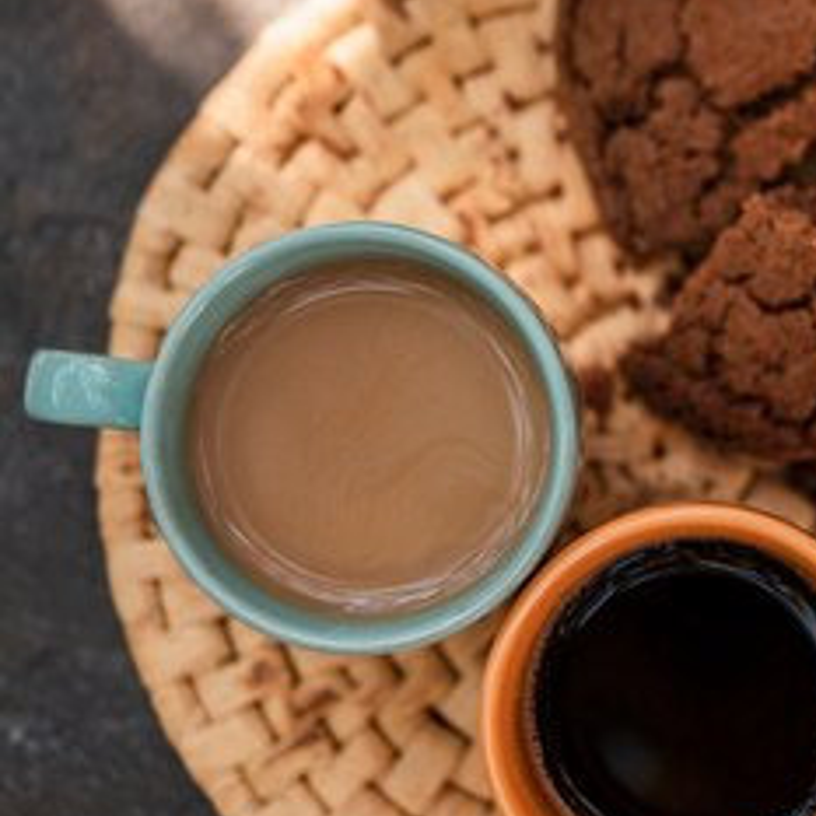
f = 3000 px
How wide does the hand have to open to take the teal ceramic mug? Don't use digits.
Six centimetres.
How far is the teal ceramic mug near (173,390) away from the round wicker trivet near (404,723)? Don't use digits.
Eight centimetres.
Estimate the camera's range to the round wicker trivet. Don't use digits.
Fifty-one centimetres.
